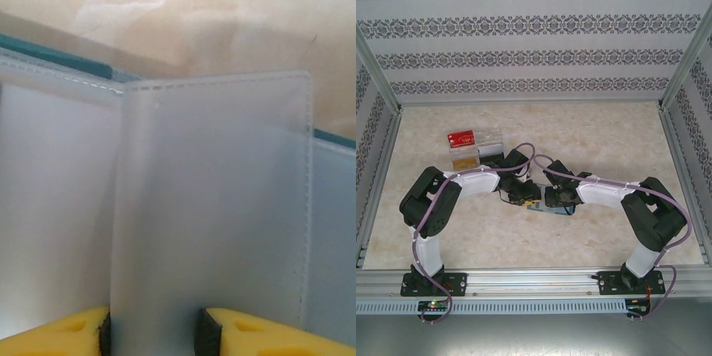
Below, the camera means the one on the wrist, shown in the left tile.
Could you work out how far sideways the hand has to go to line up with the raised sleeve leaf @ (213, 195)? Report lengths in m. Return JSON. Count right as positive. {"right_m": 0.011}
